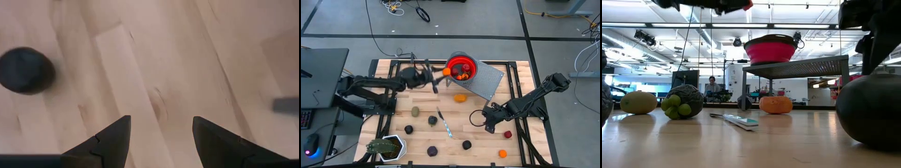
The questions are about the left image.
Give the two-axis move, ignoring depth, that centers the gripper on the dark fruit at (x=25, y=70). Answer in cm. Format: JSON Use signs: + is left and down.
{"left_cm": 14.6, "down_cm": -1.6}

Tell me how much farther the gripper must advance to line up with the dark fruit at (x=25, y=70). Answer in cm. Format: JSON
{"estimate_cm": 8.2}

